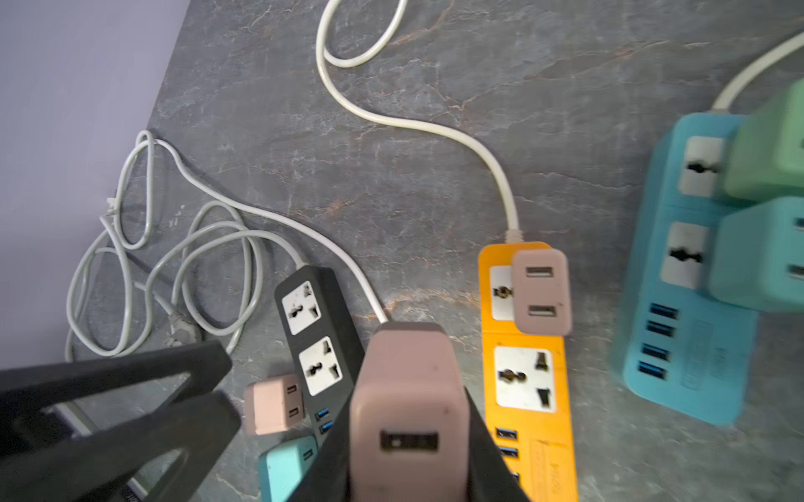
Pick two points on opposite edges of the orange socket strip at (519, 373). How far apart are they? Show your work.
Real size ≈ 4.9 cm
Edges: (484, 377), (566, 370)
Size in the image = √((566 − 484)² + (377 − 370)²) = 82 px
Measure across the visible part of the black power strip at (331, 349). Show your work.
Real size ≈ 5.8 cm
Edges: (293, 360), (360, 342)
Size in the image = √((360 − 293)² + (360 − 342)²) = 69 px
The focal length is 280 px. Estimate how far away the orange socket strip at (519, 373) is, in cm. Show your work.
Distance = focal length × real size ÷ size in the image = 280 × 4.9 ÷ 82 = 16.7 cm
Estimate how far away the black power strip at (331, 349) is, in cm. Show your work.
Distance = focal length × real size ÷ size in the image = 280 × 5.8 ÷ 69 = 23.5 cm
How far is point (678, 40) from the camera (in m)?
0.205
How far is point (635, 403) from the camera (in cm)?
17.9
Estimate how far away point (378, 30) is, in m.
0.314
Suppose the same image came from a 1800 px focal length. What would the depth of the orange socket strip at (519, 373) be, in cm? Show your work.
Distance = focal length × real size ÷ size in the image = 1800 × 4.9 ÷ 82 = 107.6 cm
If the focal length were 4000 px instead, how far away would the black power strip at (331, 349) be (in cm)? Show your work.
Distance = focal length × real size ÷ size in the image = 4000 × 5.8 ÷ 69 = 336.2 cm
